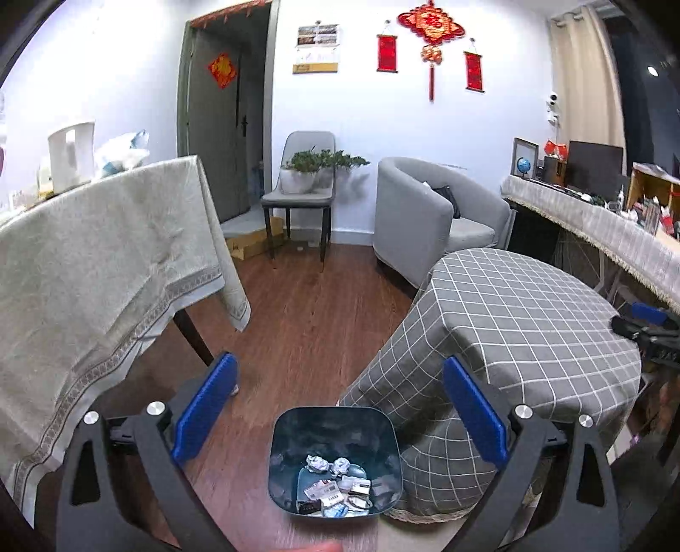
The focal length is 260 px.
In this photo, of the round worktop @ (531, 314) and the dark bin @ (336, 459), the more distant one is the dark bin.
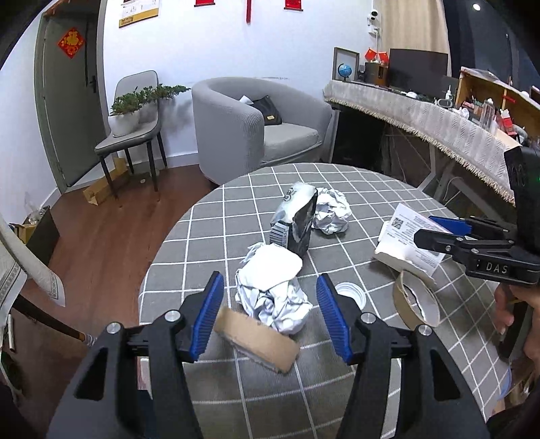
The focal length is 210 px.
In this photo, of the brown tape roll @ (258, 341) and the spot at pixel (125, 193), the more distant one is the spot at pixel (125, 193).
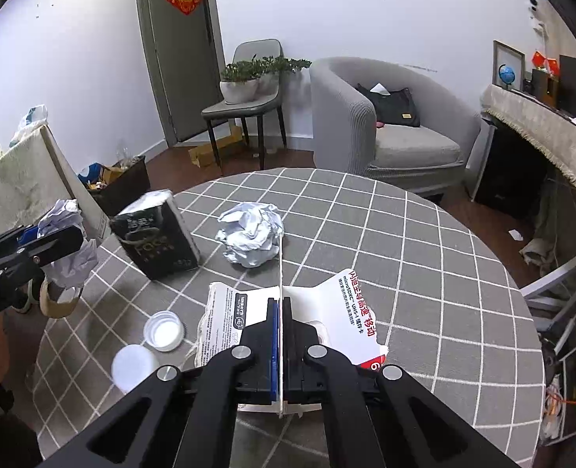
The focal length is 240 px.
In this photo, of the leaning black box @ (157, 235) and the floor @ (173, 166), the more distant one is the floor.
